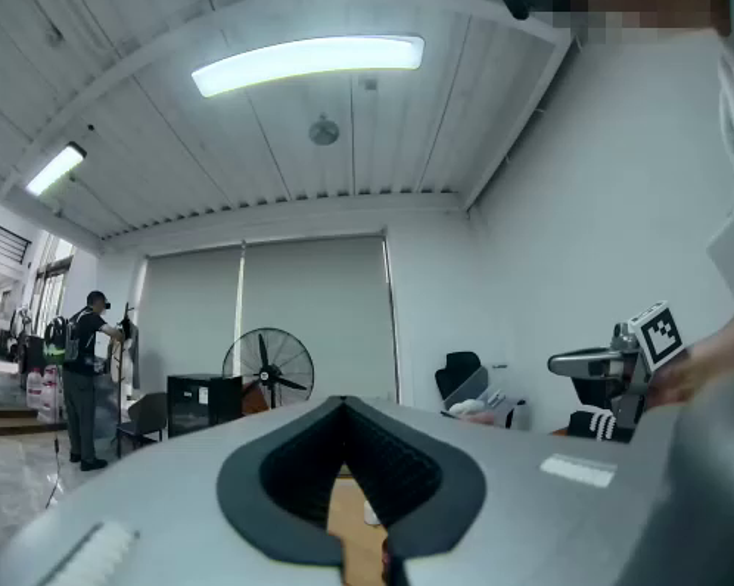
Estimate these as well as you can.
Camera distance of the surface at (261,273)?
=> It's 237.7 cm away.
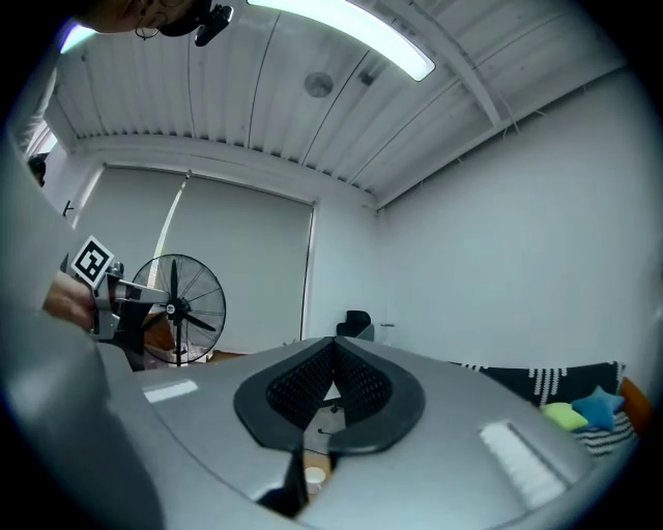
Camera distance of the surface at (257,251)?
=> It's 162.8 cm away.
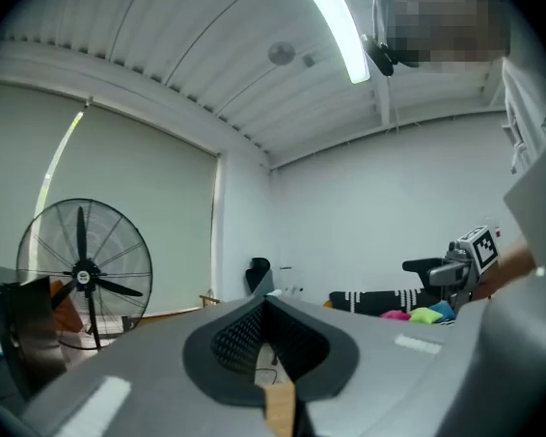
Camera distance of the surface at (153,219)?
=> It's 109.1 cm away.
